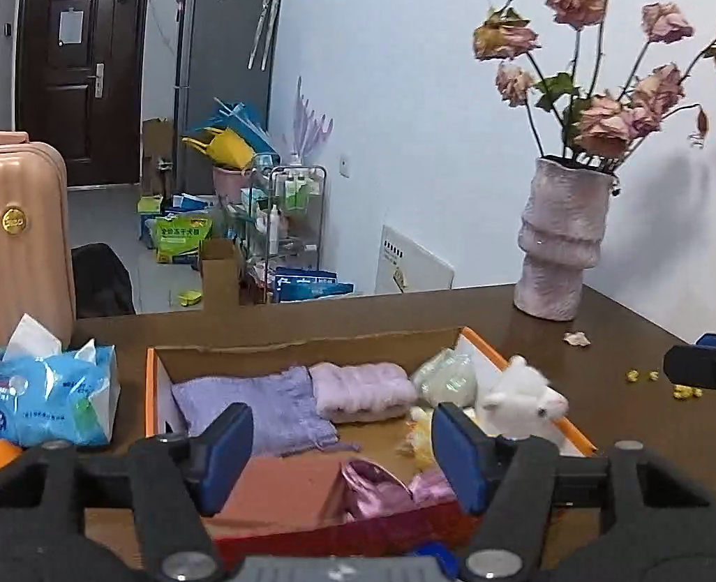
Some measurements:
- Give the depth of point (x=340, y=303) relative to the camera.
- 29.2 inches
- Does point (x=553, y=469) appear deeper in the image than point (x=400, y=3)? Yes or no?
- no
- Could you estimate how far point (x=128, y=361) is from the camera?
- 21.1 inches
